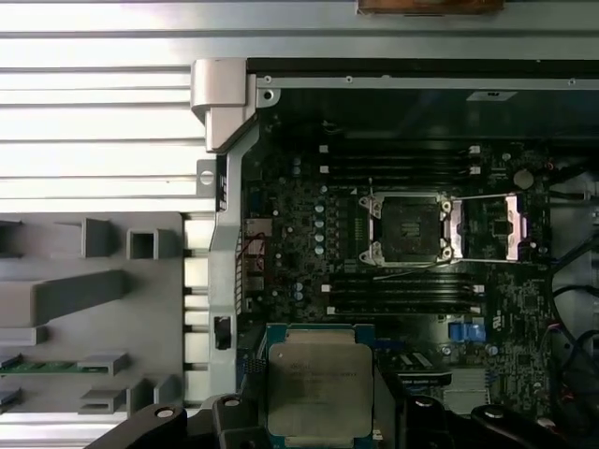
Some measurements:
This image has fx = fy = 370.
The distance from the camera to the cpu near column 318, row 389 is 15.0 cm.
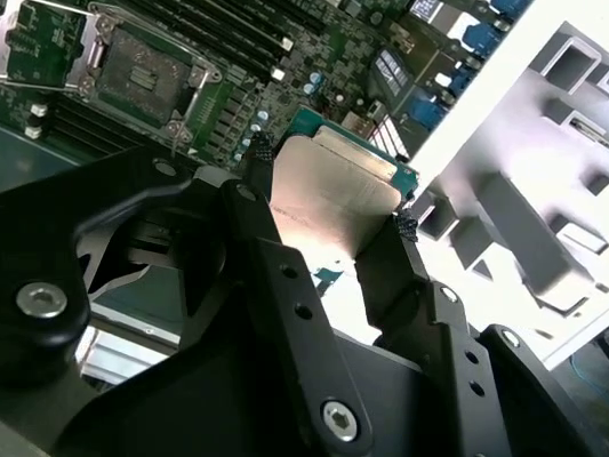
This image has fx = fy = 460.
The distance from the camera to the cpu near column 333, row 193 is 14.5 cm.
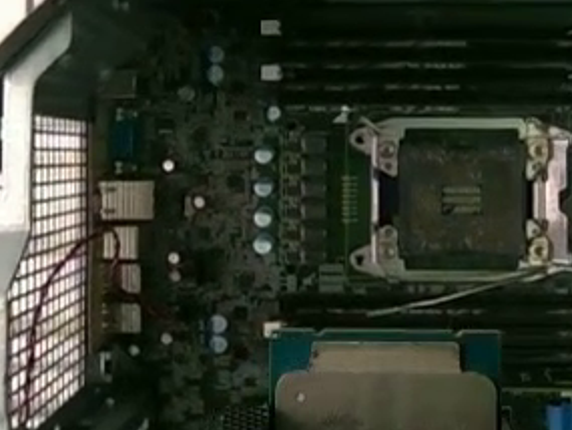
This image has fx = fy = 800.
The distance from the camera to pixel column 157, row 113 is 37.4 cm.
